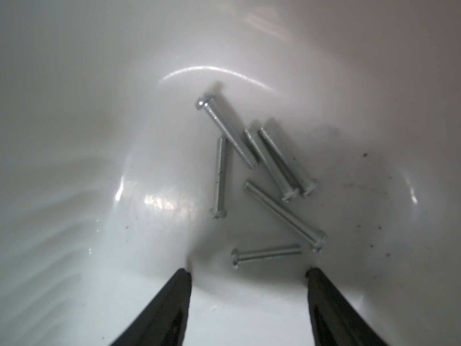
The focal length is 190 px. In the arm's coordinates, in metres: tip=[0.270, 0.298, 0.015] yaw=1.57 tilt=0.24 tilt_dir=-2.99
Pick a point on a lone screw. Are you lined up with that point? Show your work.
Lone screw: pixel (219, 176)
Going straight down, the gripper lands at: (238, 278)
Error right in the image ≈ -0.008 m
Error up in the image ≈ 0.050 m
Image right, in the arm's axes = (cos(yaw), sin(yaw)) = (cos(1.57), sin(1.57)) = (0.001, 1.000)
Image up, in the arm's axes = (-sin(yaw), cos(yaw)) = (-1.000, 0.001)
Move = error right × image right + error up × image up = -0.008 × (0.001, 1.000) + 0.050 × (-1.000, 0.001) = (-0.050, -0.008) m
Goal = tip + move = (0.270, 0.298) + (-0.050, -0.008) = (0.220, 0.290) m
Distance to move = √((-0.050)² + (-0.008)²) = 0.051 m
Lined up (within 0.02 m)? 0.051 ≥ 0.02, so no
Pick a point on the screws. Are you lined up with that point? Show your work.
Screws: pixel (283, 212)
Going straight down, the gripper lands at: (238, 278)
Error right in the image ≈ 0.020 m
Error up in the image ≈ 0.035 m
Image right, in the arm's axes = (cos(yaw), sin(yaw)) = (cos(1.57), sin(1.57)) = (0.001, 1.000)
Image up, in the arm's axes = (-sin(yaw), cos(yaw)) = (-1.000, 0.001)
Move = error right × image right + error up × image up = 0.020 × (0.001, 1.000) + 0.035 × (-1.000, 0.001) = (-0.035, 0.020) m
Goal = tip + move = (0.270, 0.298) + (-0.035, 0.020) = (0.235, 0.318) m
Distance to move = √((-0.035)² + 0.020²) = 0.040 m
Lined up (within 0.02 m)? 0.040 ≥ 0.02, so no
